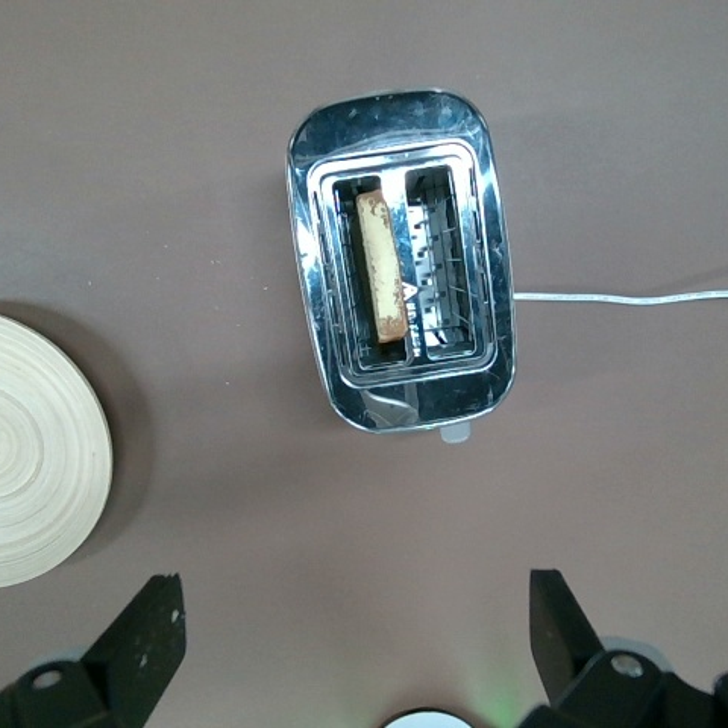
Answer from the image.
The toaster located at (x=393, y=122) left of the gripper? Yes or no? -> No.
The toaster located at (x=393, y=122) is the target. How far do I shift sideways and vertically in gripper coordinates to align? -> Right: 12 millimeters, then up: 201 millimeters.
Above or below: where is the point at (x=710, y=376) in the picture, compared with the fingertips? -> Above.
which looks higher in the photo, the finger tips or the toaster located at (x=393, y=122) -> The toaster located at (x=393, y=122).
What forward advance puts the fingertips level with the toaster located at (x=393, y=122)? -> 270 millimeters.
